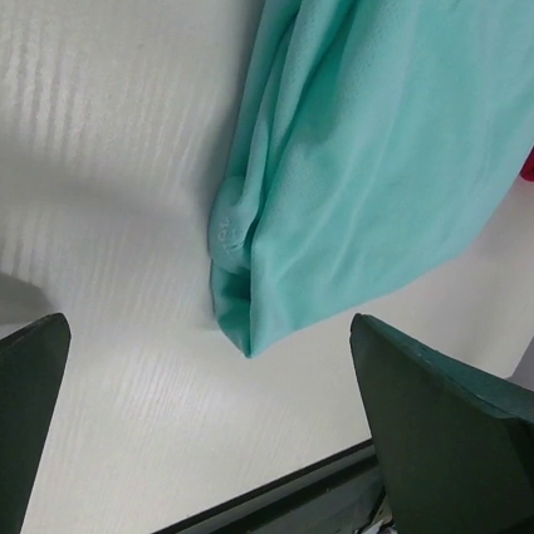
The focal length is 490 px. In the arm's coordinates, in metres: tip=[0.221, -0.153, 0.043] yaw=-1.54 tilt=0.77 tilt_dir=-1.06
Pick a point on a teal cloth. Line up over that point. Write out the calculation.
Teal cloth: at (406, 76)
Where the gripper would land: (145, 277)
Offset right in the picture ≈ 0.092 m
Offset up in the picture ≈ 0.060 m
Picture right, in the arm's axes = (cos(yaw), sin(yaw)) = (cos(-1.54), sin(-1.54)) = (0.031, -1.000)
Picture up, in the arm's axes = (-sin(yaw), cos(yaw)) = (1.000, 0.031)
Move = offset right * picture right + offset up * picture up = 0.092 * (0.031, -1.000) + 0.060 * (1.000, 0.031) = (0.063, -0.090) m
Target = tip + move = (0.221, -0.153) + (0.063, -0.090) = (0.284, -0.243) m
Length of the move = sqrt(0.063^2 + (-0.090)^2) = 0.110 m
Lined up already (within 0.02 m)? 0.110 >= 0.02, so no
